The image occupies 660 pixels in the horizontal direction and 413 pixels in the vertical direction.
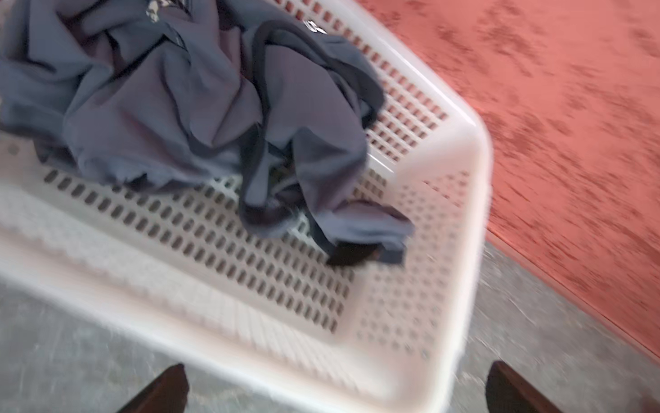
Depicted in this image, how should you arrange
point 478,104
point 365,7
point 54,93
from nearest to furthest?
1. point 54,93
2. point 365,7
3. point 478,104

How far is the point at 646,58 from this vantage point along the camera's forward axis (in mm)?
206

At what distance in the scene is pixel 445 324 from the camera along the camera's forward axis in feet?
0.730

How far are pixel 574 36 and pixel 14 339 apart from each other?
0.429m

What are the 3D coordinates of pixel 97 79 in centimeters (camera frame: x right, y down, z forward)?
(-13.9, -7.1, 18.5)

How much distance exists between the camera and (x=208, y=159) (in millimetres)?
223

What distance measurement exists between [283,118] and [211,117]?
4.9cm

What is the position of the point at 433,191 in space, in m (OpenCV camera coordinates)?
(0.104, -0.014, 0.303)

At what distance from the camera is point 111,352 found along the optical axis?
220 millimetres

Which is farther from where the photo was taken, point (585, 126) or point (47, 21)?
point (585, 126)

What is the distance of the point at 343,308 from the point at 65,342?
0.210 m

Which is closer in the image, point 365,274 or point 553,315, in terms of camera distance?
point 365,274

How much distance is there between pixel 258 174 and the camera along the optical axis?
243 millimetres

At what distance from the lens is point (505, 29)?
22.8 cm

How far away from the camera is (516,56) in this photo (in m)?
0.241

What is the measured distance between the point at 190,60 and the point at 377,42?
0.506ft

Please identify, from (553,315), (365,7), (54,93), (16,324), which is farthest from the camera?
(553,315)

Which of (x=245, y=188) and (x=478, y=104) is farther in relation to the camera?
(x=478, y=104)

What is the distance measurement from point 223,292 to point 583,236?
0.424 m

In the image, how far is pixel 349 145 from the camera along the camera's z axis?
233 millimetres

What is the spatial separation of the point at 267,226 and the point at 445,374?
165 mm

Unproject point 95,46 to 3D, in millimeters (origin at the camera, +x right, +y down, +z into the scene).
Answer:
(-141, -90, 185)

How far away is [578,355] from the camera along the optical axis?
1.410 feet
